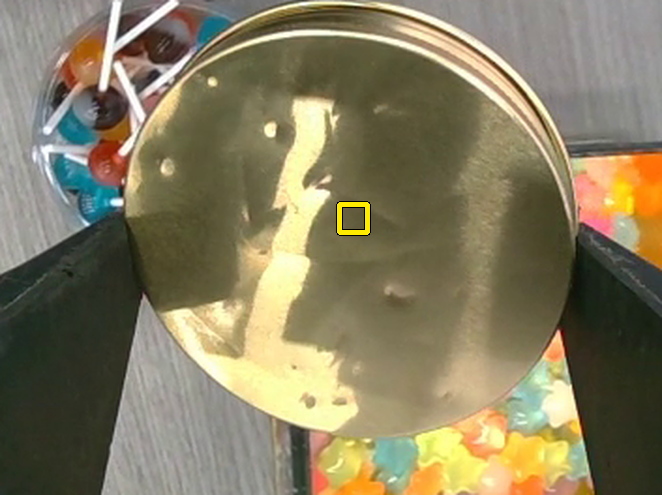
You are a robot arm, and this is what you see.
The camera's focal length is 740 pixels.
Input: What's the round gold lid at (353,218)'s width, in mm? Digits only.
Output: 78
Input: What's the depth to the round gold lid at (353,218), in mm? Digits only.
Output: 125
